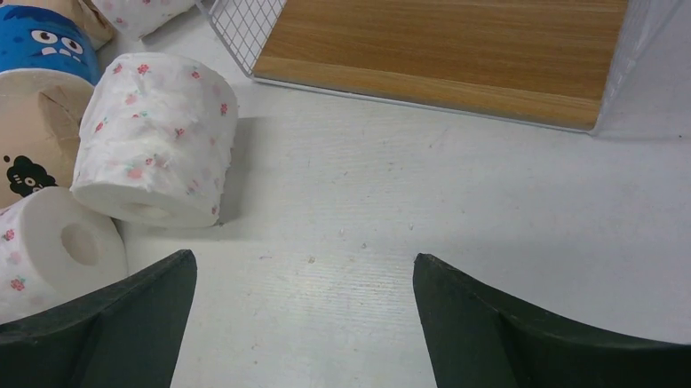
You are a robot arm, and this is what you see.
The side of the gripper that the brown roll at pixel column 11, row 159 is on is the left.
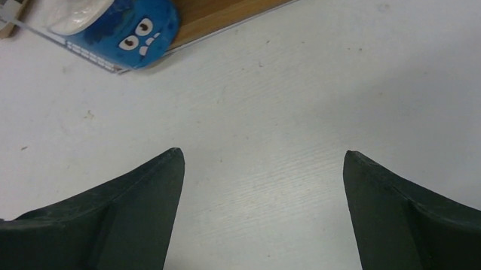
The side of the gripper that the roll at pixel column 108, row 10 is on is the left.
